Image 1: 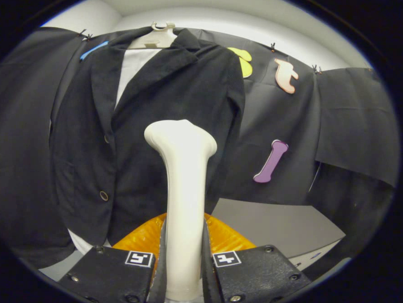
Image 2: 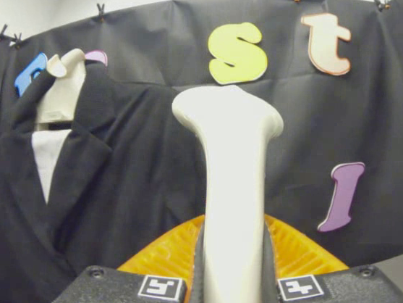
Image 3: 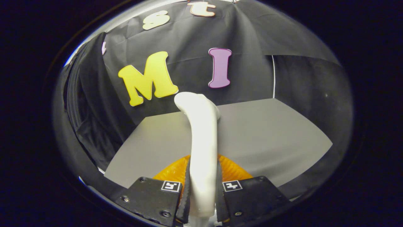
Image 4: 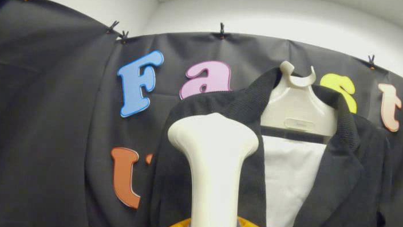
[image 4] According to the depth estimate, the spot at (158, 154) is 270 millimetres from the camera.
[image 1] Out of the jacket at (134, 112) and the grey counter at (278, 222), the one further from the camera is the grey counter.
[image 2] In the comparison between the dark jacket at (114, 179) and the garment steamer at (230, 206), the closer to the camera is the garment steamer.
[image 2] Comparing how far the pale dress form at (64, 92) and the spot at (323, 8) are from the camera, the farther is the spot at (323, 8).
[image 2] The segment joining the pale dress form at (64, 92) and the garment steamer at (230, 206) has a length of 338 millimetres.
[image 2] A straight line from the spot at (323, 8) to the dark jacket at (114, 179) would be 923 millimetres long.
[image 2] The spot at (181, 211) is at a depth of 260 millimetres.
